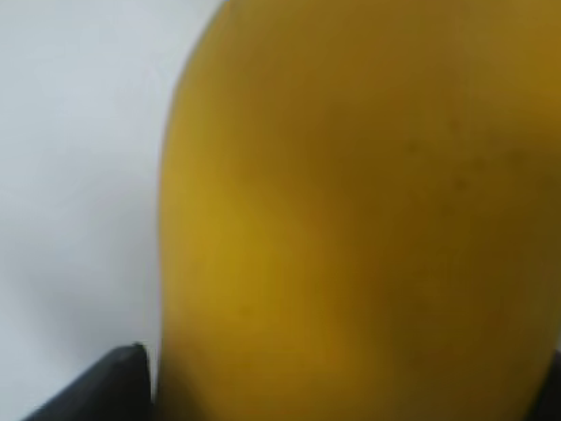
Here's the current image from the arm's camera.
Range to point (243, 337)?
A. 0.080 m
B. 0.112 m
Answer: A
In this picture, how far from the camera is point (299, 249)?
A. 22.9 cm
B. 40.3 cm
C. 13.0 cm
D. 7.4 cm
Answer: D
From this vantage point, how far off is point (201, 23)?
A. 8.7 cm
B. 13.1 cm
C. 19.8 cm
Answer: B
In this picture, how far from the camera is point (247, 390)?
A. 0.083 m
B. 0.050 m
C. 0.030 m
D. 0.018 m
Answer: A
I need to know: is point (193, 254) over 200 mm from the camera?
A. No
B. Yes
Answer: A
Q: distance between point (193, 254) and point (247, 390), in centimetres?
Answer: 1.8 cm.
